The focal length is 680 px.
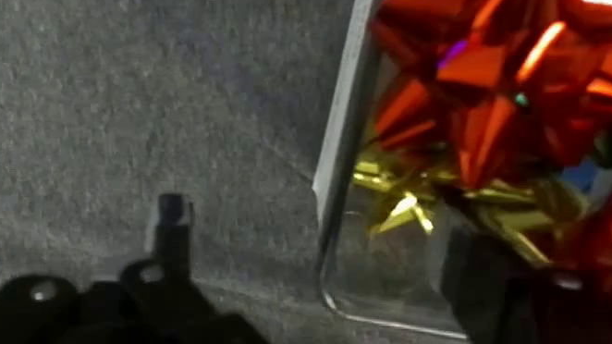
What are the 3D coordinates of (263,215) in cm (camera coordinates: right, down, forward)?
(-1.5, 1.5, 22.7)

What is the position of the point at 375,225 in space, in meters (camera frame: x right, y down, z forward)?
(0.015, 0.012, 0.154)

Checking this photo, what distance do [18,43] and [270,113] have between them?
83 mm

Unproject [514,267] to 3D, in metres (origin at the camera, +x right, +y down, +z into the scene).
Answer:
(0.039, 0.018, 0.139)

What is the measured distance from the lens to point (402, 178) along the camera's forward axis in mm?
148

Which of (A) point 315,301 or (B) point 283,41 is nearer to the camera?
(B) point 283,41

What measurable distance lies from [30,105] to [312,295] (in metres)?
0.114

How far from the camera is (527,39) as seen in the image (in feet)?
0.400

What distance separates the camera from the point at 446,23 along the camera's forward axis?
11.9cm

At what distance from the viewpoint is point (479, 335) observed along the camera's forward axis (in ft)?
0.489

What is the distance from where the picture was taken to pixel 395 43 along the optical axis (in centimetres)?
12.4

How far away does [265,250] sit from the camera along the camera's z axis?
9.06 inches

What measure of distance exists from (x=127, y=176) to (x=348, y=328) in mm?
93

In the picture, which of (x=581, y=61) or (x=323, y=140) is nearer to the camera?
(x=581, y=61)

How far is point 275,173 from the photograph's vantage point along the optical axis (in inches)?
8.77

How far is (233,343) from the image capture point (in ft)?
0.313

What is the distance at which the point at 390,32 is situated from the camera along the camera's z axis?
12.3 cm

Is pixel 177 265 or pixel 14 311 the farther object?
pixel 177 265

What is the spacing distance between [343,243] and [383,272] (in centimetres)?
1.1

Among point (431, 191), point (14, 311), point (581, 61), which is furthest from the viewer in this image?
point (431, 191)

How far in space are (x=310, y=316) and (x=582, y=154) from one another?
0.125 meters

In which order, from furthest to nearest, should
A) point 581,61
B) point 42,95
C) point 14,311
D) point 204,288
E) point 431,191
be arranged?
point 204,288 → point 42,95 → point 431,191 → point 581,61 → point 14,311

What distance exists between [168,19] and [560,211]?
12.3cm
